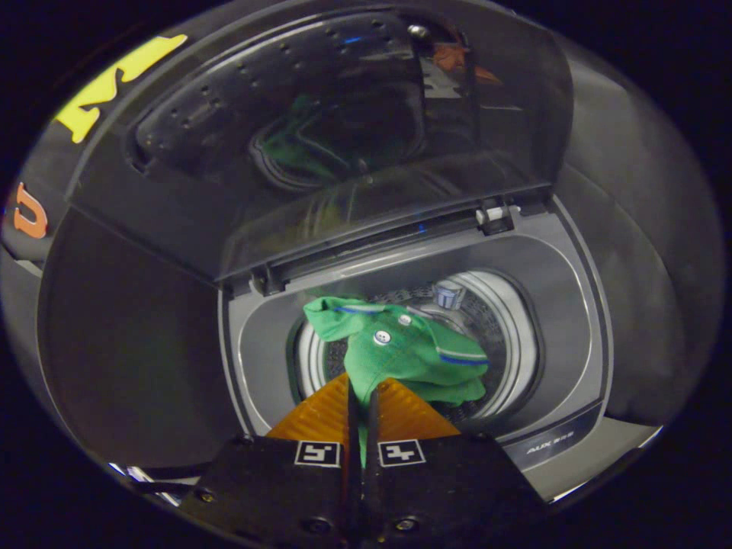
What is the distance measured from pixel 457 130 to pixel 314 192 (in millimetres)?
107

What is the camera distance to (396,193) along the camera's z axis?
0.17 meters

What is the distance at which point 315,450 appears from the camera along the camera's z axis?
0.195ft

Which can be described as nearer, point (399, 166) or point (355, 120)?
point (355, 120)

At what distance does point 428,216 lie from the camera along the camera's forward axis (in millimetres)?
185

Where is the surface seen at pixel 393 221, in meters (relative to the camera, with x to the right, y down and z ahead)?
(0.021, -0.048, 0.190)

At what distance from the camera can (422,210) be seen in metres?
0.18

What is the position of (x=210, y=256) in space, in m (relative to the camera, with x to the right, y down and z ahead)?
(-0.152, -0.021, 0.205)

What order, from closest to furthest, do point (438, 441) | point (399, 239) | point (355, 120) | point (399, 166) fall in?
1. point (438, 441)
2. point (355, 120)
3. point (399, 166)
4. point (399, 239)

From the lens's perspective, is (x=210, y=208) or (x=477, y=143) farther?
(x=210, y=208)

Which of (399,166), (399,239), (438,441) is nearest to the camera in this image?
(438,441)

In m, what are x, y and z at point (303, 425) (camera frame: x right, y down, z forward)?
(-0.026, 0.073, 0.082)

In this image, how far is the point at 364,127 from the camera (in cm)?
11.4

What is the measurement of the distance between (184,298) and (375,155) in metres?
0.26

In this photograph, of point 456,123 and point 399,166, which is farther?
point 399,166

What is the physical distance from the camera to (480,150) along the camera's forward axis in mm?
131

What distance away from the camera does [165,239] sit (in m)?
0.17

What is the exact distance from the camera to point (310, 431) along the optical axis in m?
0.08

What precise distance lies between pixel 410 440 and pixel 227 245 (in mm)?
215

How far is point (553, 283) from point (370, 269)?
0.503 feet

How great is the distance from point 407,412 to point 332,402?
3.8 cm

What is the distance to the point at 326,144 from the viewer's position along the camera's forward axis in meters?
0.12

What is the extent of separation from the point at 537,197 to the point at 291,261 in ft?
0.76
